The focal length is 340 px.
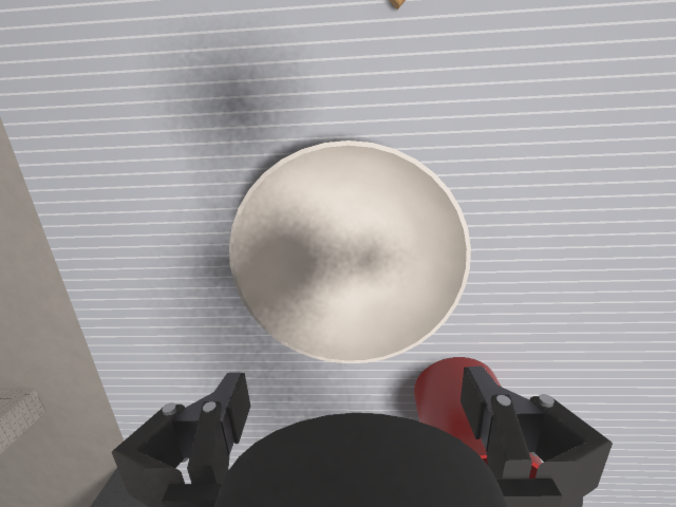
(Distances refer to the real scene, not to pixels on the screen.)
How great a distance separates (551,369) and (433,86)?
0.283 meters

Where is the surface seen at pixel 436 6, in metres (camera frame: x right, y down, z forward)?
(0.066, -0.165, 0.228)

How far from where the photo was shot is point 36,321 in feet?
4.191

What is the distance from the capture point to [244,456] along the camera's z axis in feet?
0.289

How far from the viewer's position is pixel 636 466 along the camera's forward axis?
372 millimetres

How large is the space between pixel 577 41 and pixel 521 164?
8.4 centimetres

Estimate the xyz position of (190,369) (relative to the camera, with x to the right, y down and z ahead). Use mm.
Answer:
(-153, 120, 354)

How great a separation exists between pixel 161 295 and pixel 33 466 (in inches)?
79.34

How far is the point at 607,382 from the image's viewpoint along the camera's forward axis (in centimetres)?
33.3

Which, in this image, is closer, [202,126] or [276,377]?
[202,126]

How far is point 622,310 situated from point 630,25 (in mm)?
223

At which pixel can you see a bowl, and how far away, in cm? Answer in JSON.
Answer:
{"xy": [350, 251], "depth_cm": 29.2}

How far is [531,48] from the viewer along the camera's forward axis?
9.21 inches

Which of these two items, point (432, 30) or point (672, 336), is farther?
point (672, 336)

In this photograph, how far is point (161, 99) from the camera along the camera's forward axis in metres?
0.259

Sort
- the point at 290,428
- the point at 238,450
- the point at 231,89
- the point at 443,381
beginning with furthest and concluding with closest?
the point at 238,450
the point at 443,381
the point at 231,89
the point at 290,428

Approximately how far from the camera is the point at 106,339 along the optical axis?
346 mm

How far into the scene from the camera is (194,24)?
0.239 metres
